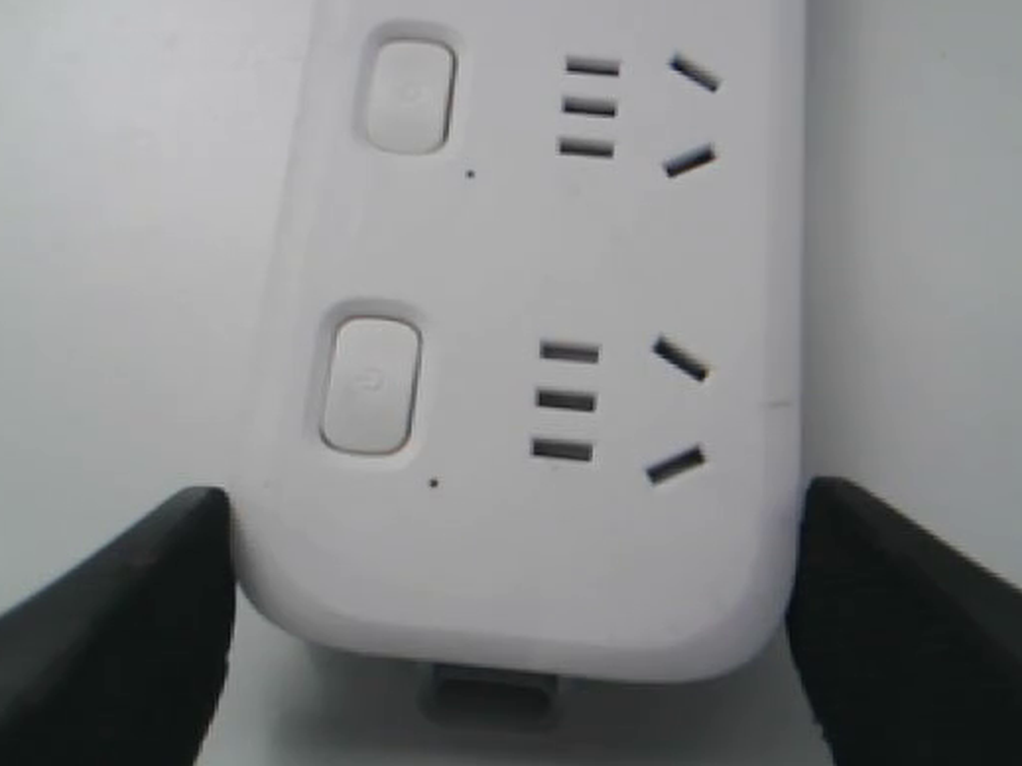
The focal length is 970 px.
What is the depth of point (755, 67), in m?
0.120
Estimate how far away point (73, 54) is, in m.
0.164
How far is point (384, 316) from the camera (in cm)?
11.0
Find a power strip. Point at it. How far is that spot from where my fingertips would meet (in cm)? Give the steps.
Where the fingertips would meet: at (517, 592), depth ≈ 12.0 cm
Power strip: at (518, 461), depth ≈ 10.5 cm
Ahead = object depth - fingertip depth = 10.5 - 12.0 = -1.5 cm
Right of the fingertips ≈ 0.0 cm
Down from the fingertips ≈ -1.8 cm
Distance = √(ahead² + right² + down²) = √((-1.5)² + 0.0² + (-1.8)²) = 2.3 cm
